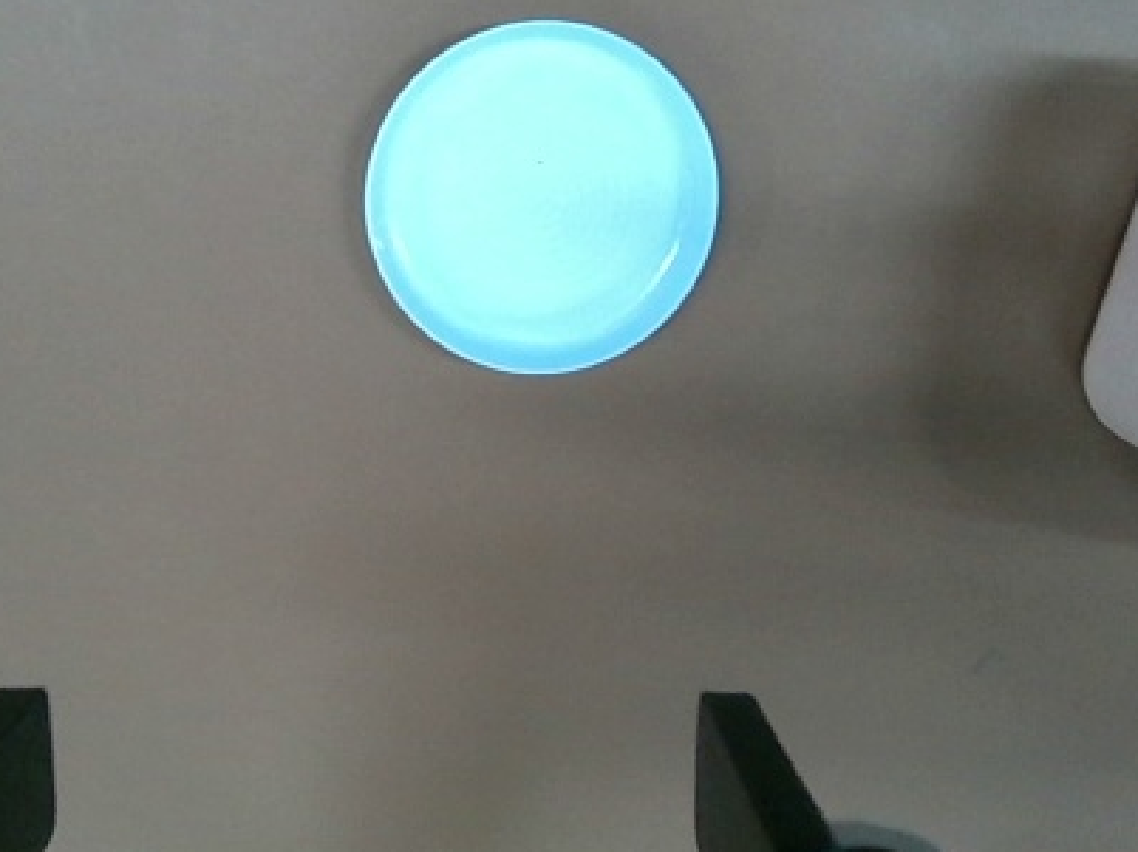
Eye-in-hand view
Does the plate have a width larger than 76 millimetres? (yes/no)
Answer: Yes.
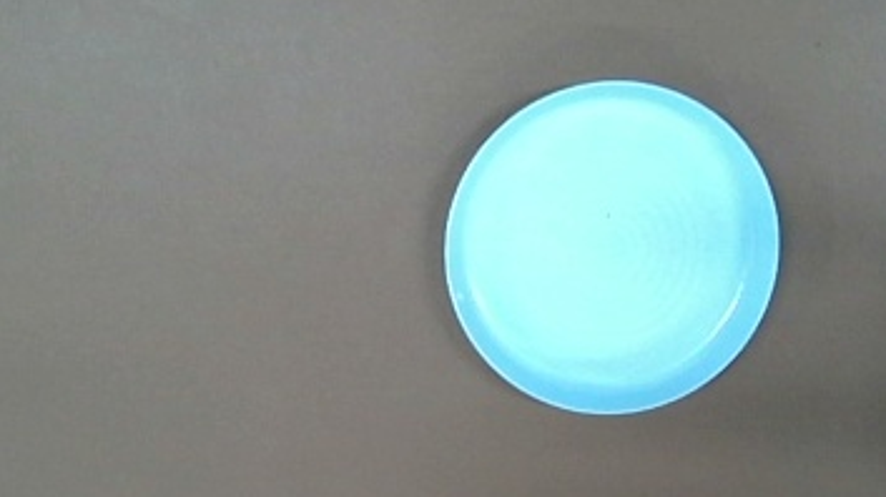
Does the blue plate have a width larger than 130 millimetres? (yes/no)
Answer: Yes.
